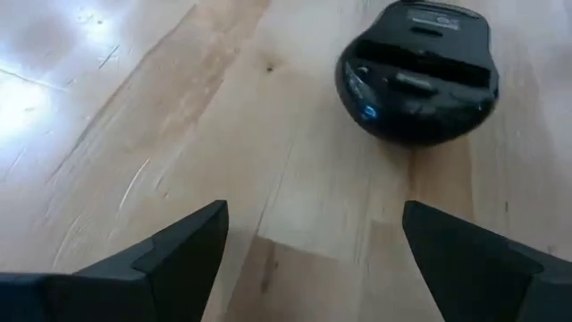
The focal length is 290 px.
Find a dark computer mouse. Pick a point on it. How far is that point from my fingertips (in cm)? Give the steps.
Where the fingertips would meet: at (315, 214), depth ≈ 11.0 cm
Dark computer mouse: at (417, 74), depth ≈ 11.4 cm
Forward = object depth − fingertip depth = 11.4 − 11.0 = 0.4 cm
Right of the fingertips ≈ 4.1 cm
Down from the fingertips ≈ -5.4 cm
Distance = √(forward² + right² + down²) = √(0.4² + 4.1² + (-5.4)²) = 6.8 cm
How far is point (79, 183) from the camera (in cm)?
11.7
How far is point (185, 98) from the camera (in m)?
0.146
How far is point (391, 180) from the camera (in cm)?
13.0
